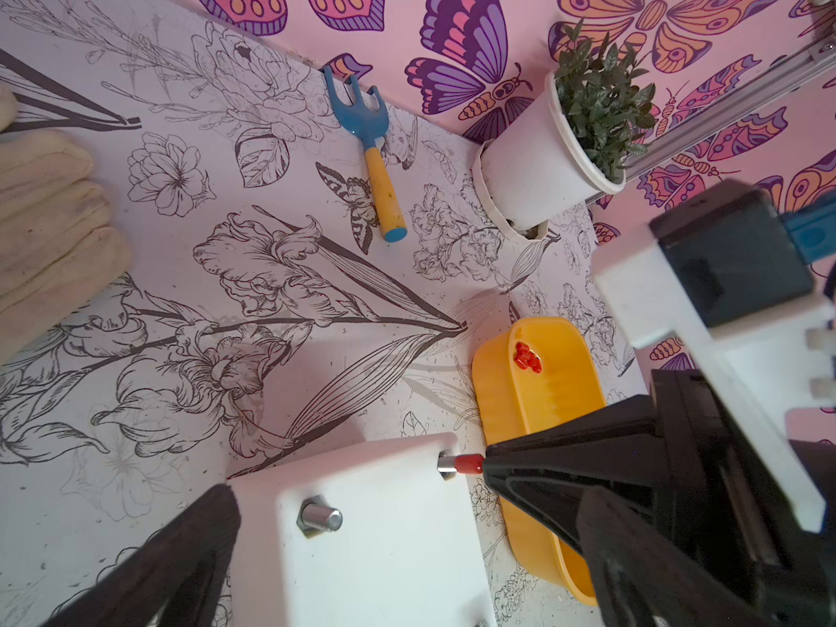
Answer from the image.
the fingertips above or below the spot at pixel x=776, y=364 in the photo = below
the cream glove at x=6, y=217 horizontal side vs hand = left
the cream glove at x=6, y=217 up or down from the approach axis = up
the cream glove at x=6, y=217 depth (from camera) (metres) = 0.194
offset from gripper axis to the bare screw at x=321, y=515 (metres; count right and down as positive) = -0.036, +0.047
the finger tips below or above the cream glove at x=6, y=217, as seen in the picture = below
